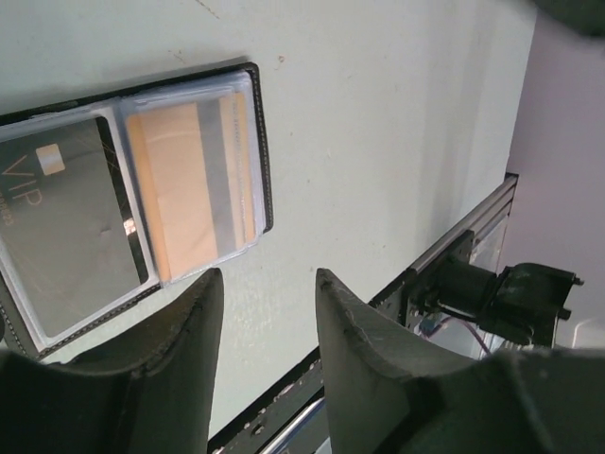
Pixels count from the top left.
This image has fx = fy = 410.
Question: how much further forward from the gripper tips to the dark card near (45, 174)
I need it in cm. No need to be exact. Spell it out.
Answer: four centimetres

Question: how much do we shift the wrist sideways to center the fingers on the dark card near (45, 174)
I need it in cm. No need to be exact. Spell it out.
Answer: nine centimetres left

